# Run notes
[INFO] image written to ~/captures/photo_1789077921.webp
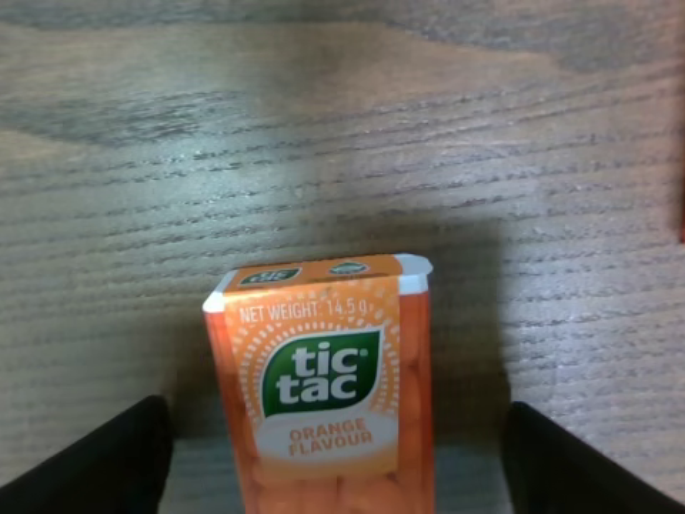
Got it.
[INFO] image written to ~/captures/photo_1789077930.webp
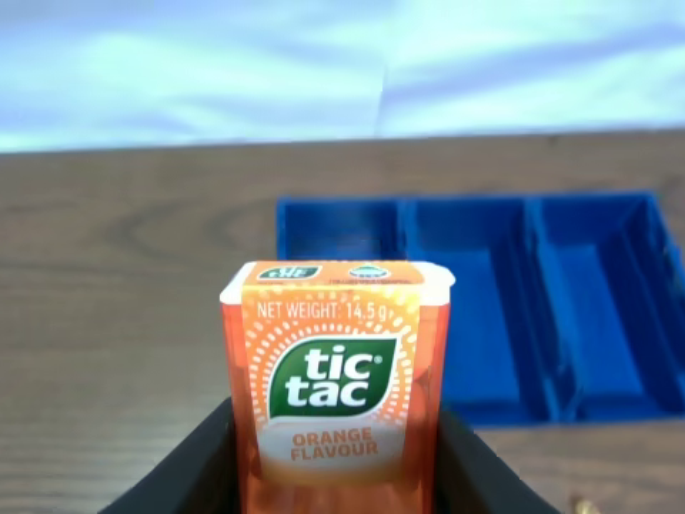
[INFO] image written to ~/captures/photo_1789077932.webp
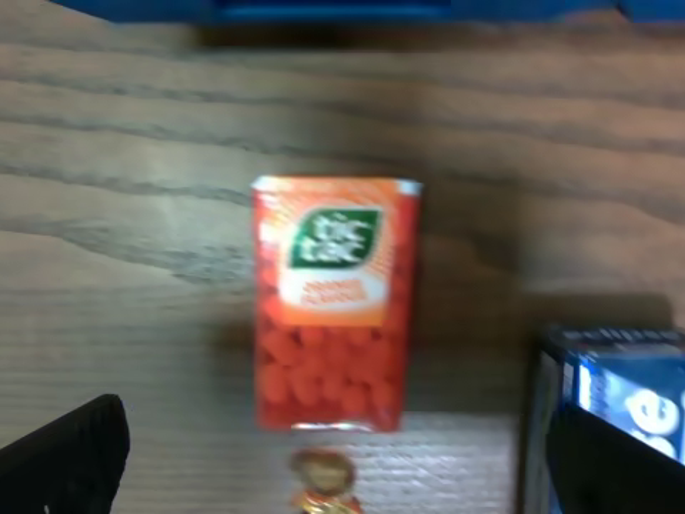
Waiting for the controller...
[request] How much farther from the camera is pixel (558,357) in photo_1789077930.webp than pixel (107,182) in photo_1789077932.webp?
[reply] 20.1 centimeters
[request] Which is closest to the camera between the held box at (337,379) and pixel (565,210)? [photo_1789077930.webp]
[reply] the held box at (337,379)
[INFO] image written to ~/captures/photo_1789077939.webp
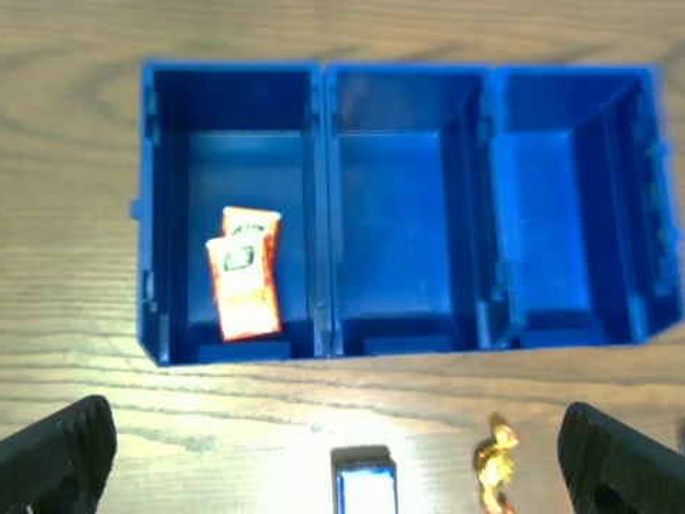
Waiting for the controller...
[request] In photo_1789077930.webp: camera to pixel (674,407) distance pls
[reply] 34.8 centimeters
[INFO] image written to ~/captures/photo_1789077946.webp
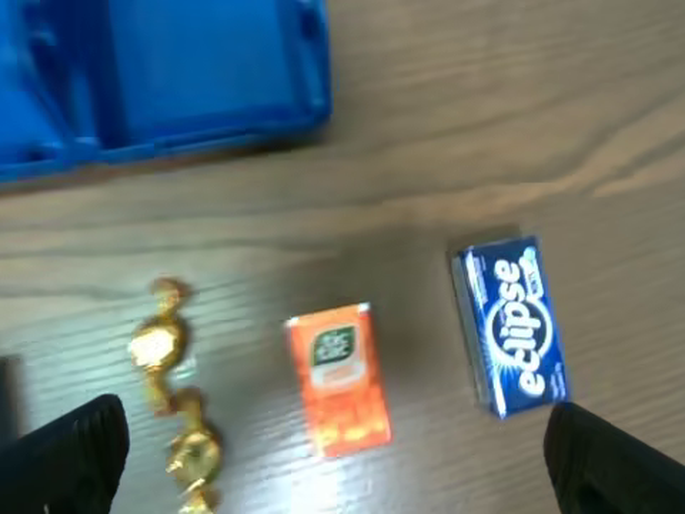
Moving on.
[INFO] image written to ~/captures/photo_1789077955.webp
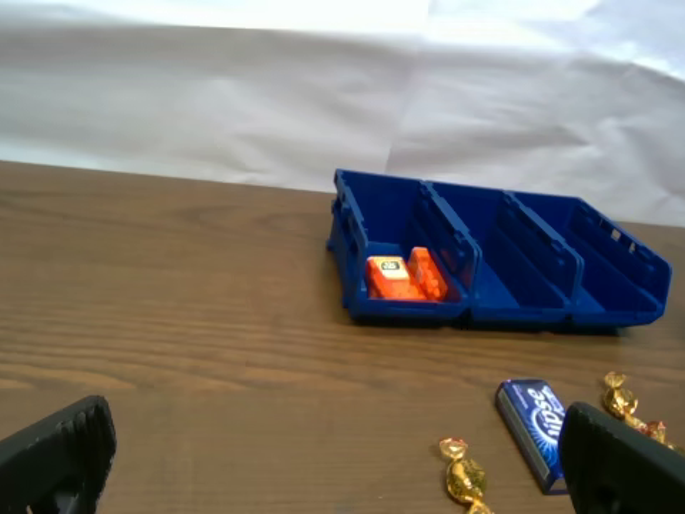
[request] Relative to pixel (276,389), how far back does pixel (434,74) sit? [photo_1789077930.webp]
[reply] 32.4 centimeters
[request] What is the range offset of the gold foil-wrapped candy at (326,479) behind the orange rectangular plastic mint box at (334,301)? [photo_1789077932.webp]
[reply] 2.2 centimeters
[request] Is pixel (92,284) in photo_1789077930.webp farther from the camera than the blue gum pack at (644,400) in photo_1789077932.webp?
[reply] yes
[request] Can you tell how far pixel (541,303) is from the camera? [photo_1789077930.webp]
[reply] 34.0 centimeters
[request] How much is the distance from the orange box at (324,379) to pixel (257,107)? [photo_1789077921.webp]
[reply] 5.0 centimeters
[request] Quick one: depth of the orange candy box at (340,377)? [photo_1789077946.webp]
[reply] 20.4 centimeters
